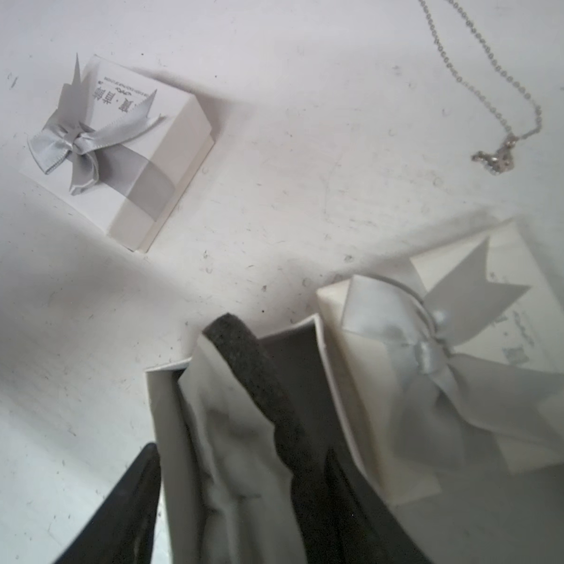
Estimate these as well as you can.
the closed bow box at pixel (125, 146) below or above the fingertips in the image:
above
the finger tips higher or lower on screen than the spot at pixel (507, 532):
higher
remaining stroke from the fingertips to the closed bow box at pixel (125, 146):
0.097 m
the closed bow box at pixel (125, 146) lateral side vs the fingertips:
left
